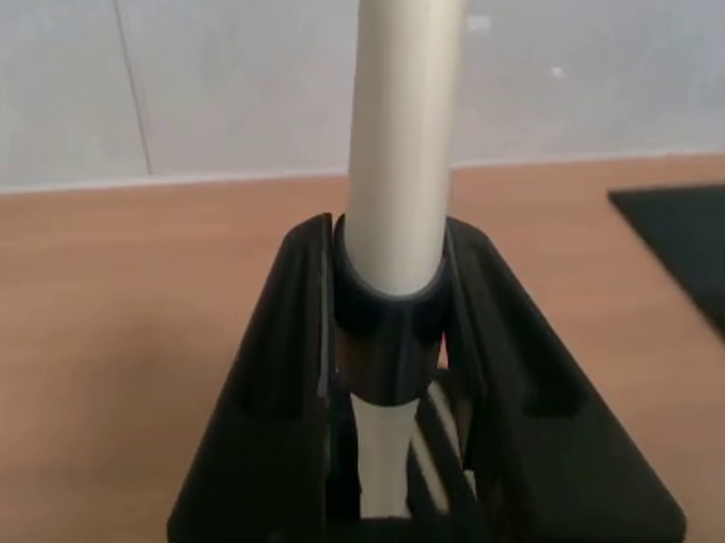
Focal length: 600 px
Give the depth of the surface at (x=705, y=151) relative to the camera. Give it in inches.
32.0 inches
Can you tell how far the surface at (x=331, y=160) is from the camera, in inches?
27.5 inches
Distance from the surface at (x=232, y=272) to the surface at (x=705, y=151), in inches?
26.0 inches
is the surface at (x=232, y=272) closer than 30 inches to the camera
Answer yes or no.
yes
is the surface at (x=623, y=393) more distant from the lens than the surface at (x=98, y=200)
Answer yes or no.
no
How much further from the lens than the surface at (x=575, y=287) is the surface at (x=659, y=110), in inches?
6.8 inches
